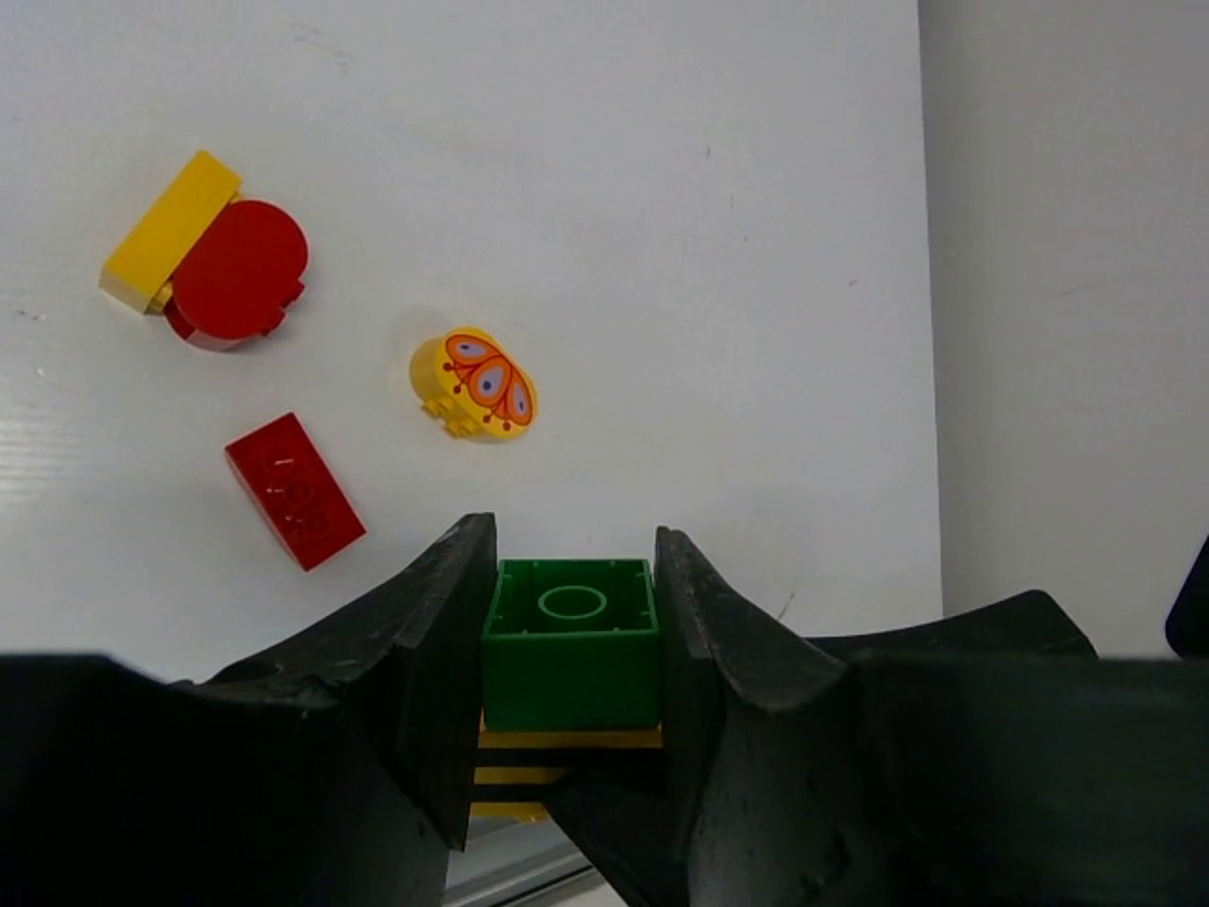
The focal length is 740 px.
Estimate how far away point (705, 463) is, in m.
0.502
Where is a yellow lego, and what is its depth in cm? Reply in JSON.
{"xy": [140, 265], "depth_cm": 28.1}
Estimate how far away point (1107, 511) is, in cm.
61.2
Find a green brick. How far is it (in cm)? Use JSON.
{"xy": [573, 624], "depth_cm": 12.4}
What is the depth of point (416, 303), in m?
0.381
